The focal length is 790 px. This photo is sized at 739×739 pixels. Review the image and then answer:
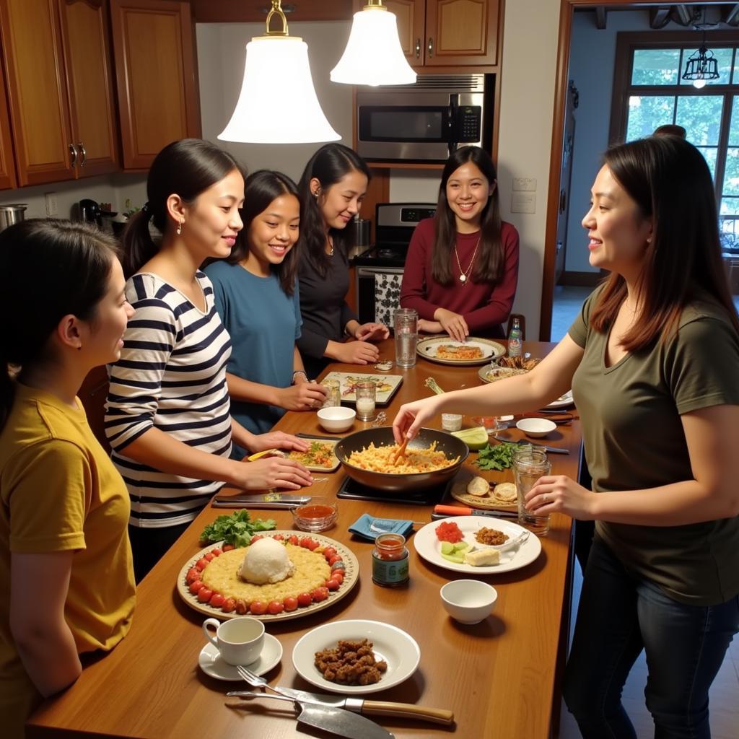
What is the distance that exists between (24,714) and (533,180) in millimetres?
4010

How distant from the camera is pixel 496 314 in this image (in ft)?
11.2

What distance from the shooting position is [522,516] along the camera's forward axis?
68.7 inches

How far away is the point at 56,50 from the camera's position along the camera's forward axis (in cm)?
404

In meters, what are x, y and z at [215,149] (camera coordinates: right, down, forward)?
(-0.39, -0.56, 2.01)

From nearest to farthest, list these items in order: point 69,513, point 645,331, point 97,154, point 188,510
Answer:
1. point 69,513
2. point 645,331
3. point 188,510
4. point 97,154

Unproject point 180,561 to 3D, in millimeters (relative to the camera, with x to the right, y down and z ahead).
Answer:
(-382, 389, 1595)

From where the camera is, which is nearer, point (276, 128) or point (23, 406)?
point (23, 406)

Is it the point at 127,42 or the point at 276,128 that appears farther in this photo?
the point at 127,42

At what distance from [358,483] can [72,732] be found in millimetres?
930

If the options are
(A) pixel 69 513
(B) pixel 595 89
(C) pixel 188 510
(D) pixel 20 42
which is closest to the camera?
(A) pixel 69 513

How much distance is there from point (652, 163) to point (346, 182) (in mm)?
1590

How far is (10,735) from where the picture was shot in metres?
1.24

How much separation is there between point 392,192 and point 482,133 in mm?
859

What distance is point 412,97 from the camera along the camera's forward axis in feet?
15.0

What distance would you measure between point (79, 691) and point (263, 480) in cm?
71

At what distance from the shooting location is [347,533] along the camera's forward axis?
1713 millimetres

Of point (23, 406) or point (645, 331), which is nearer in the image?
point (23, 406)

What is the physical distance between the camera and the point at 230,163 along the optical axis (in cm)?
200

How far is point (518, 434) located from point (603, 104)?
7.49 meters

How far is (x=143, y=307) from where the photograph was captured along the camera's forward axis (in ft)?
5.88

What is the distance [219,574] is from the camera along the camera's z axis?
149cm

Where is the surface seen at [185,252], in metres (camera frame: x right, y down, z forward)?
(-0.46, -0.29, 1.96)
